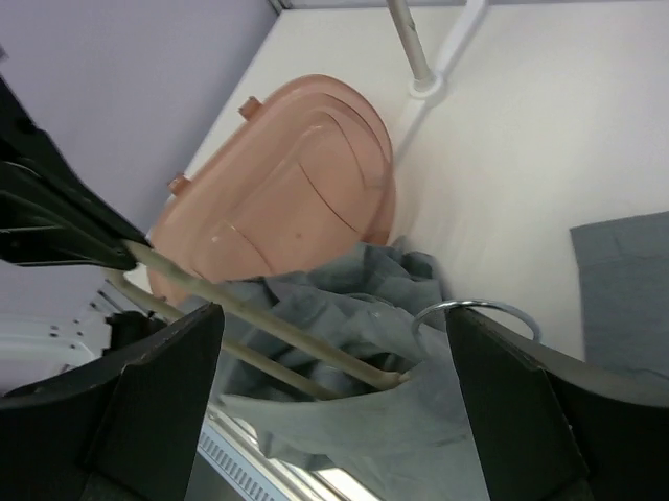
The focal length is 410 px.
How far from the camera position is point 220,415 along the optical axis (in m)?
0.614

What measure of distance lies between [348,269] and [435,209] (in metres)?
0.192

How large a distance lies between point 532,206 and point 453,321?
0.436 m

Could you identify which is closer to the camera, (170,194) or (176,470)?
(176,470)

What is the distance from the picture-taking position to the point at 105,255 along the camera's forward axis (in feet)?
0.663

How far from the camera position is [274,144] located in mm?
700

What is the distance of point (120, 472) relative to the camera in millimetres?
81

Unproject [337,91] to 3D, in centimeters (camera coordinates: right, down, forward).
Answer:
(-0.2, -24.4, 60.7)

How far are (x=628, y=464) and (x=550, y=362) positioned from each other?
0.097ft

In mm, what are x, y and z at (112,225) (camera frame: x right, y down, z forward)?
(-112, -14, 200)

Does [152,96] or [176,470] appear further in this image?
[152,96]

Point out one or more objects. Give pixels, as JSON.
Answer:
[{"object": "hook", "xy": [461, 304]}]

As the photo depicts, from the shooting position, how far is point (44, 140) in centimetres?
19.9

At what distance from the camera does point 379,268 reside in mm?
456

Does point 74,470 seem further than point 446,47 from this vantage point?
No

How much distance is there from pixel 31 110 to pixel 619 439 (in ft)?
2.854

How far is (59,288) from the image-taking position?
807mm

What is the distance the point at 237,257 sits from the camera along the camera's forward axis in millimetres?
709
